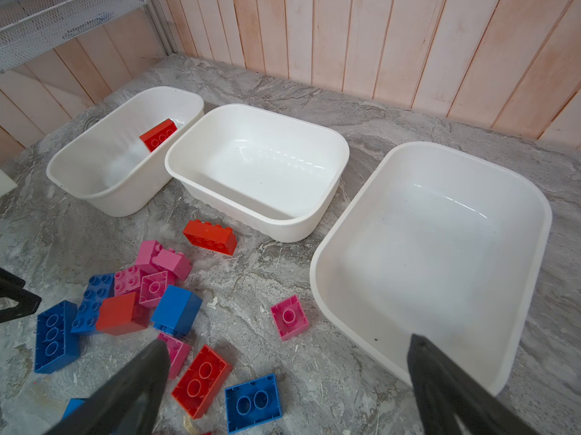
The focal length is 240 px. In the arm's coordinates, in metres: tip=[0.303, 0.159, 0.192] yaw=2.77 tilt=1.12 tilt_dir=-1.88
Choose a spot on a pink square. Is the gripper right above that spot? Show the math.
Pink square: pixel (288, 313)
Going straight down, the gripper lands at: (304, 385)
Error right in the picture ≈ -0.013 m
Error up in the picture ≈ 0.059 m
Picture right, in the arm's axes = (cos(yaw), sin(yaw)) = (cos(2.77), sin(2.77)) = (-0.932, 0.363)
Picture up, in the arm's axes = (-sin(yaw), cos(yaw)) = (-0.363, -0.932)
Move = error right × picture right + error up × picture up = -0.013 × (-0.932, 0.363) + 0.059 × (-0.363, -0.932) = (-0.009, -0.060) m
Target = tip + move = (0.303, 0.159) + (-0.009, -0.060) = (0.294, 0.099) m
Distance to move = √((-0.009)² + (-0.060)²) = 0.061 m
Lined up (within 0.02 m)? 0.061 ≥ 0.02, so no
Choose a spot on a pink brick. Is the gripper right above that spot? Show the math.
Pink brick: pixel (171, 260)
Going straight down, the gripper lands at: (304, 385)
Error right in the picture ≈ -0.153 m
Error up in the picture ≈ 0.120 m
Picture right, in the arm's axes = (cos(yaw), sin(yaw)) = (cos(2.77), sin(2.77)) = (-0.932, 0.363)
Picture up, in the arm's axes = (-sin(yaw), cos(yaw)) = (-0.363, -0.932)
Move = error right × picture right + error up × picture up = -0.153 × (-0.932, 0.363) + 0.120 × (-0.363, -0.932) = (0.099, -0.167) m
Target = tip + move = (0.303, 0.159) + (0.099, -0.167) = (0.402, -0.008) m
Distance to move = √(0.099² + (-0.167)²) = 0.194 m
Lined up (within 0.02 m)? 0.194 ≥ 0.02, so no
